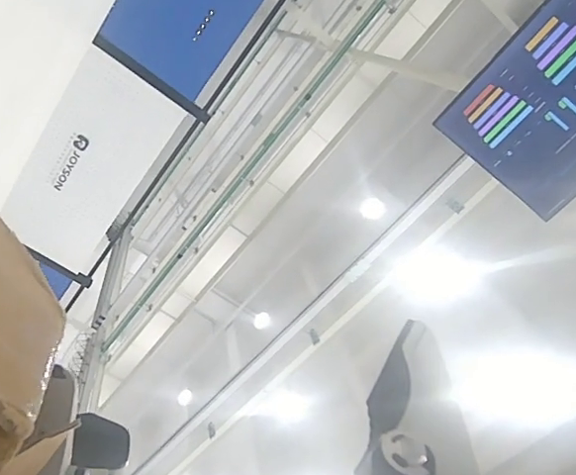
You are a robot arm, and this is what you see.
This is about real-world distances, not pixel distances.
- the spot at pixel [118, 56]–the spot at pixel [168, 93] distance: 37 cm.
- the spot at pixel [202, 51]–the spot at pixel [29, 193] distance: 148 cm.
- camera range to the spot at pixel [168, 93]: 298 cm.
- lens-to-spot at pixel [202, 51] distance: 293 cm.
- the spot at pixel [118, 56] distance from viewpoint: 287 cm.
- the spot at pixel [231, 15] depth (from camera): 289 cm.
